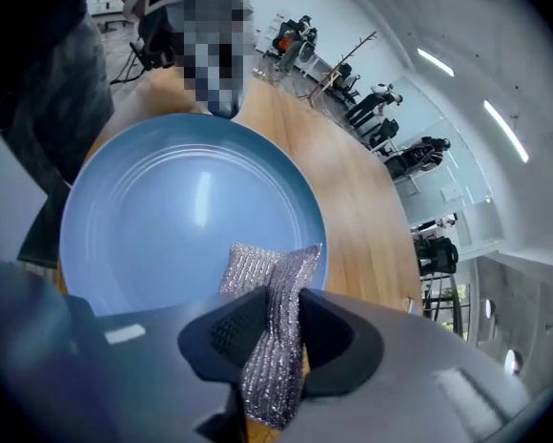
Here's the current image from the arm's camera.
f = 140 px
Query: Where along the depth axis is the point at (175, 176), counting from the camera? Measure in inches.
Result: 4.9 in
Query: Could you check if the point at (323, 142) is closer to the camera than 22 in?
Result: yes
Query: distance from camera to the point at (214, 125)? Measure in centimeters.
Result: 13.7 cm
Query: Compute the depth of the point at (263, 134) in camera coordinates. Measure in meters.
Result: 0.213 m
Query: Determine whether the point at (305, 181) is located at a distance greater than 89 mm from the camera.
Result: yes
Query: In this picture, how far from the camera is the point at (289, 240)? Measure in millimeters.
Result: 167 mm
